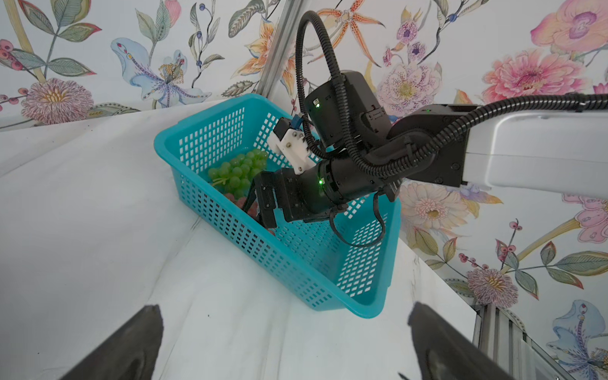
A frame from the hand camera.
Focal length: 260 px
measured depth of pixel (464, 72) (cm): 47.5
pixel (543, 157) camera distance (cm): 18.3
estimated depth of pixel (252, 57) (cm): 62.7
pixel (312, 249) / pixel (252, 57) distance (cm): 46.9
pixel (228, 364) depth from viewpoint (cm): 29.9
